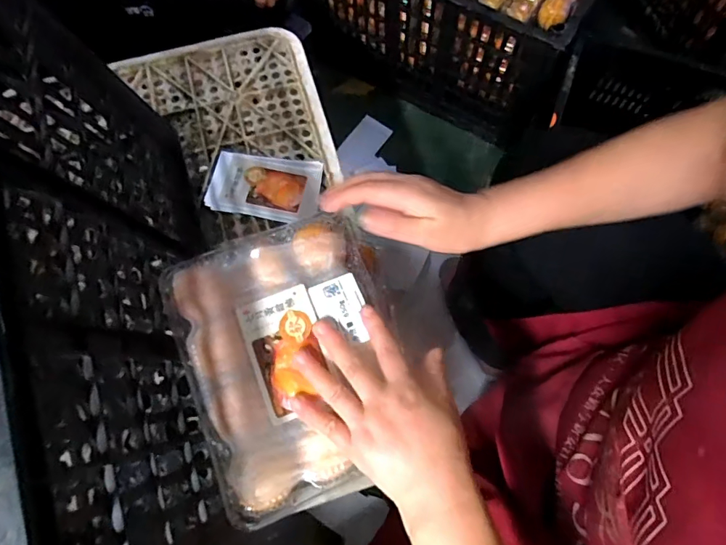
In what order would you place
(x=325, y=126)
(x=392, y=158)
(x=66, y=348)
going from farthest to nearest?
(x=392, y=158), (x=325, y=126), (x=66, y=348)

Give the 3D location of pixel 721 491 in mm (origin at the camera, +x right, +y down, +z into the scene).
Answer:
(166, 101, 201)

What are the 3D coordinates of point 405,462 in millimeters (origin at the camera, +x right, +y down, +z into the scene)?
(30, 132, 316)

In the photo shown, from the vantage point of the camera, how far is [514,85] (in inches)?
29.82

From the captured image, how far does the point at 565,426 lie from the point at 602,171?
23.5cm

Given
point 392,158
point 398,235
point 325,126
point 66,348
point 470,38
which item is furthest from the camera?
point 392,158

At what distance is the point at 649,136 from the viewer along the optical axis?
34.8 cm

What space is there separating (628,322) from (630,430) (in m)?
0.198

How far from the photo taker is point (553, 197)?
1.206ft

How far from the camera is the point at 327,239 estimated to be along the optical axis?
0.405 m

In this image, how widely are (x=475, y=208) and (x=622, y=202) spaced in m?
0.122

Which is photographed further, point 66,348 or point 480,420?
point 480,420

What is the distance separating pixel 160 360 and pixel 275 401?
0.331 ft

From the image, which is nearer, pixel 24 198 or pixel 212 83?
pixel 24 198

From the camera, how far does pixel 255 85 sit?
2.040 feet

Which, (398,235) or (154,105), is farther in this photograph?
(154,105)

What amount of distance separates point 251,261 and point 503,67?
0.597m

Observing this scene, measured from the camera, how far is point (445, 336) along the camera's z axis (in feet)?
2.648

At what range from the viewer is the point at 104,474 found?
10.90 inches

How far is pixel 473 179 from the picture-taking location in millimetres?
891

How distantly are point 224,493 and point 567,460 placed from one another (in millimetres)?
295

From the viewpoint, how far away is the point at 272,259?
399 mm

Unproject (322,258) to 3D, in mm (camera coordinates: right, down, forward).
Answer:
(-34, -12, 399)
